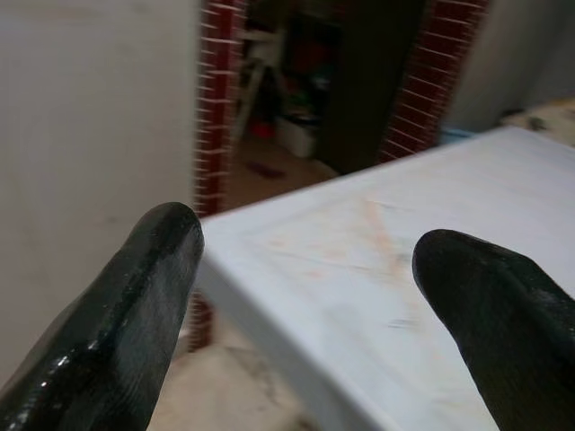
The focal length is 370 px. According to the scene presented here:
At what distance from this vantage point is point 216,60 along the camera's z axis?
633 millimetres

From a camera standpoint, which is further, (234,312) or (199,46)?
(199,46)

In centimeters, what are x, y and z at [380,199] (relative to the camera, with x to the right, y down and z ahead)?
(9.4, -1.4, 38.0)

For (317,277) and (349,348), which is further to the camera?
(317,277)

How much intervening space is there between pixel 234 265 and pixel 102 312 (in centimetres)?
19.8

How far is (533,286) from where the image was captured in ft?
0.22

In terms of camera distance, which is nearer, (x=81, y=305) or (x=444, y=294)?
(x=81, y=305)

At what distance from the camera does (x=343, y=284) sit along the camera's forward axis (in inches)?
10.20

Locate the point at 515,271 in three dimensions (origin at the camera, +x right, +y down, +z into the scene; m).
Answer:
(0.045, 0.012, 0.072)

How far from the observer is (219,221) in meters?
0.30

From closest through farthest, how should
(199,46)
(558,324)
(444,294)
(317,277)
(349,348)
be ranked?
(558,324) → (444,294) → (349,348) → (317,277) → (199,46)

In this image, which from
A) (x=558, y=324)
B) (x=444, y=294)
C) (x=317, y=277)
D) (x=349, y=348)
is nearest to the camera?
(x=558, y=324)

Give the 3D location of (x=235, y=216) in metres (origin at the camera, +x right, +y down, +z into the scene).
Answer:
(-0.045, 0.003, 0.307)

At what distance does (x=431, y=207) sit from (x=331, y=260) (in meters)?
0.16

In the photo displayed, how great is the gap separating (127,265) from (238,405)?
0.94m

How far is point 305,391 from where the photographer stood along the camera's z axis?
0.21 m

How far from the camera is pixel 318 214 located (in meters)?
0.33

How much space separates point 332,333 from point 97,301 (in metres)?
0.18

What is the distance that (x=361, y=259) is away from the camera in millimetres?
286

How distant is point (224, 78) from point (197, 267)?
0.62 metres

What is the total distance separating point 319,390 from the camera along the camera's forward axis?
0.20 m

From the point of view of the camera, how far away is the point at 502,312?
7.1cm
